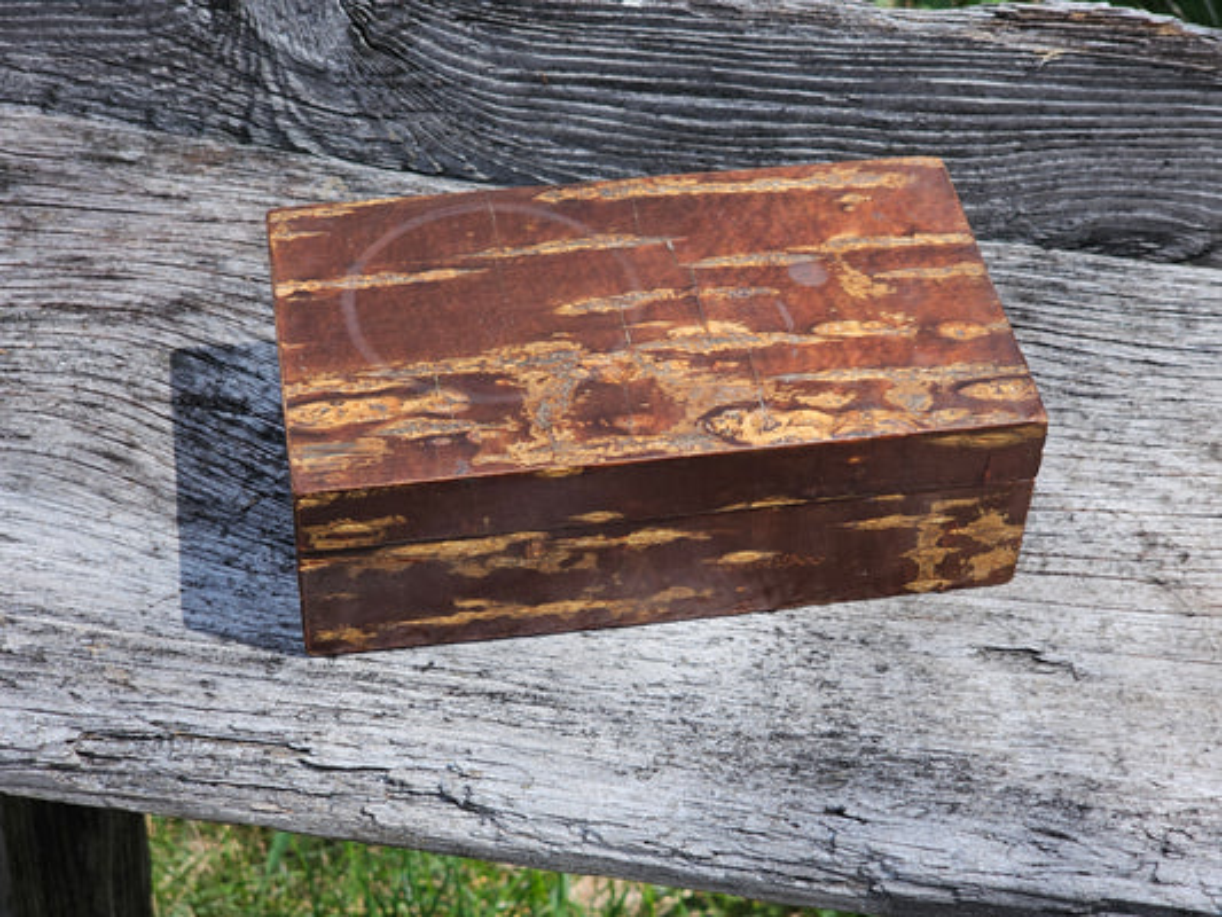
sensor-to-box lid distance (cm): 64.5
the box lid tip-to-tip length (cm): 19.5
